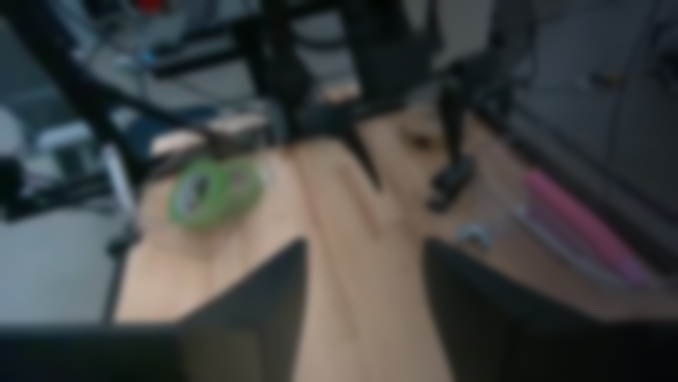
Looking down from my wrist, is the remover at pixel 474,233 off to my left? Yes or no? no
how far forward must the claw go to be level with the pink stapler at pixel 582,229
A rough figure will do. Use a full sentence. The axial distance from the jaws to the pink stapler at pixel 582,229 is 0.28 meters.
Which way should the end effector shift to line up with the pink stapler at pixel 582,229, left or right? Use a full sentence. The lateral correction needed for the pink stapler at pixel 582,229 is to the right.
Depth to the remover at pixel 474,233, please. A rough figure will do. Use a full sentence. The z-distance from the camera to the remover at pixel 474,233 is 0.50 meters.
